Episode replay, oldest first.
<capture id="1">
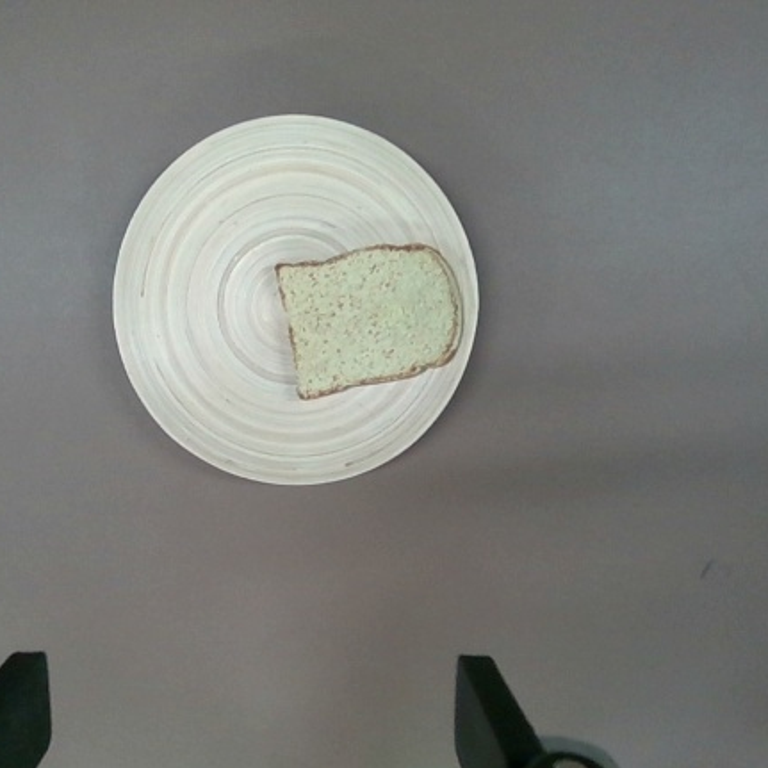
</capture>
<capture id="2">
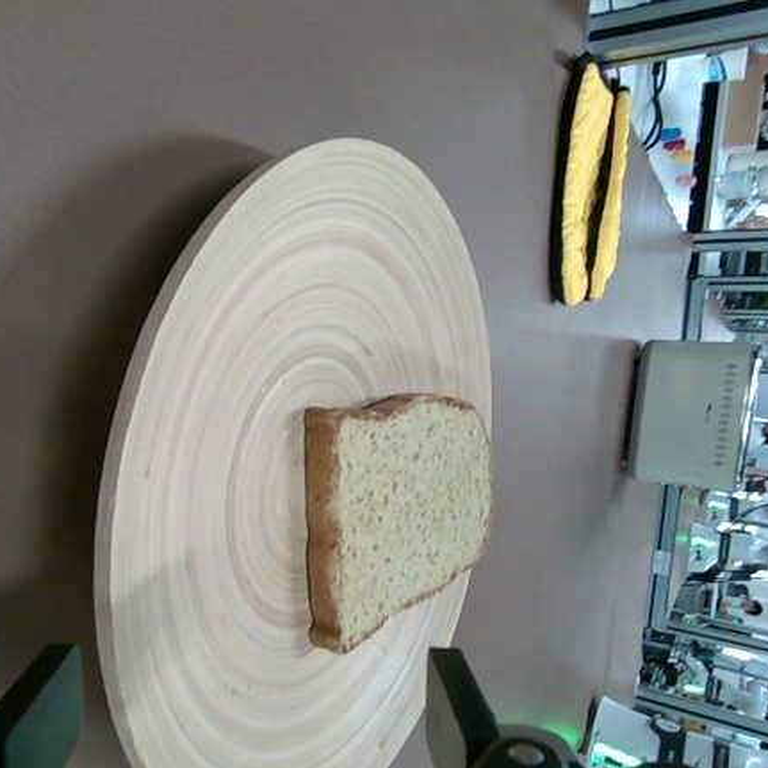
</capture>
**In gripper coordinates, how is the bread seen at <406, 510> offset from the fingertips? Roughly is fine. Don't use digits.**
Right: three inches / up: zero inches / forward: eight inches

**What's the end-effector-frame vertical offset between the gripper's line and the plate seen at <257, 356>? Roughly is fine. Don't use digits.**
Up: three inches

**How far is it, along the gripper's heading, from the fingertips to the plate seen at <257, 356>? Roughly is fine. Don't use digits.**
Five inches

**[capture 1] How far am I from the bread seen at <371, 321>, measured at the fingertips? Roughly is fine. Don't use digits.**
Seventeen inches

